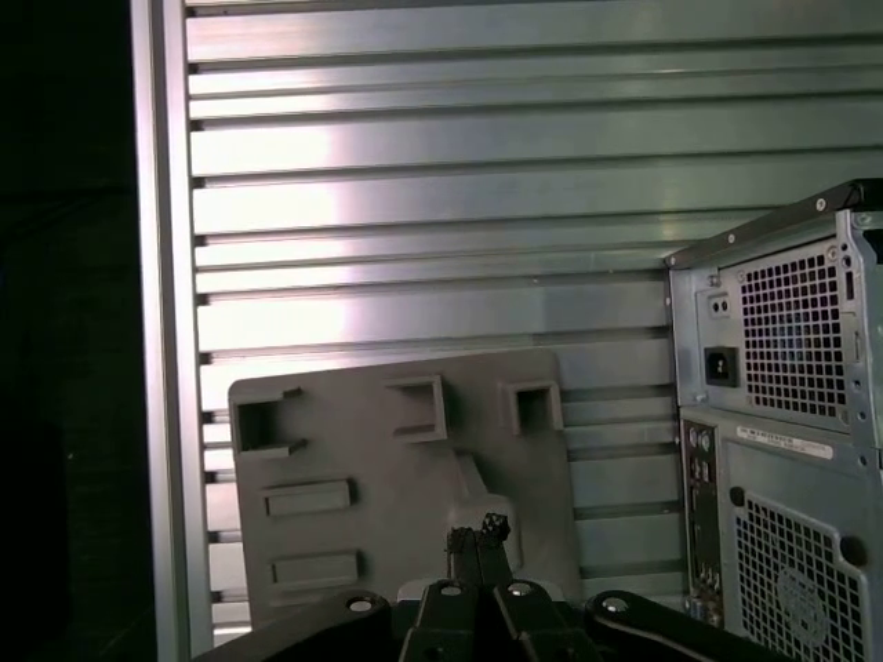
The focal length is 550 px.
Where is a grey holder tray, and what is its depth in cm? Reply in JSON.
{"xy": [363, 462], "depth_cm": 35.7}
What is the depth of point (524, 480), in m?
0.360
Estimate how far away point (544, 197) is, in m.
0.372
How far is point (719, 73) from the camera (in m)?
0.379
